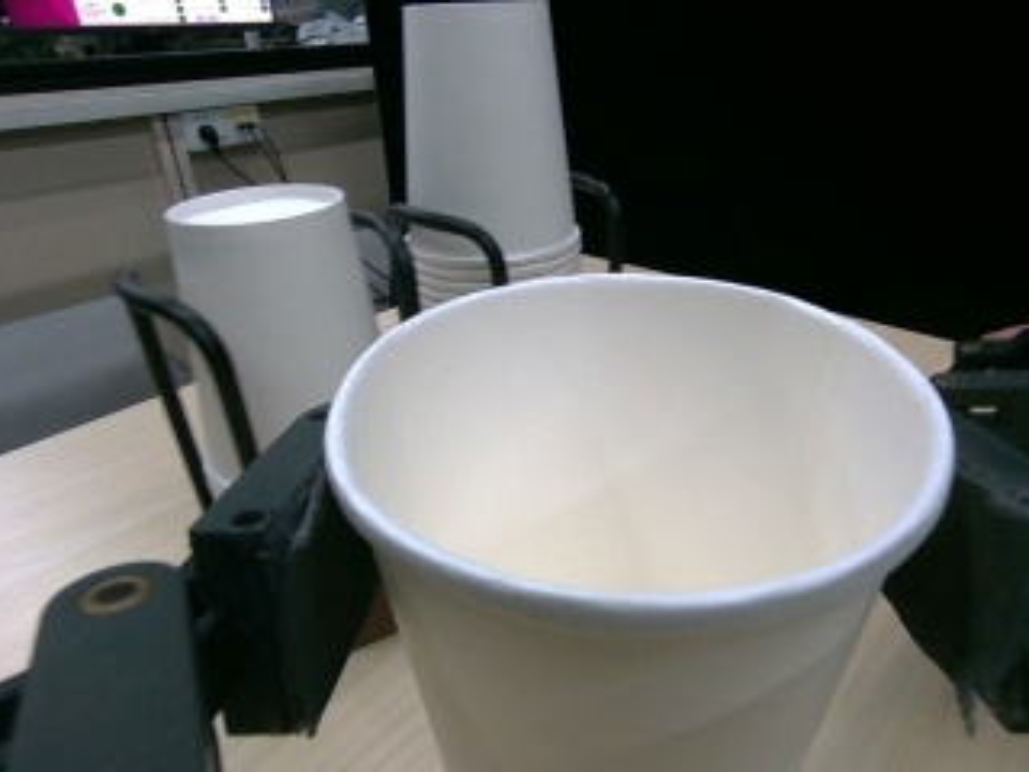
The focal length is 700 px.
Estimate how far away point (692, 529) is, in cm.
10.8
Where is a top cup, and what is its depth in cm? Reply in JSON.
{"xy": [487, 168], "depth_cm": 25.9}
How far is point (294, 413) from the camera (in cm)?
22.3
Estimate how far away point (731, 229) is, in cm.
78.5
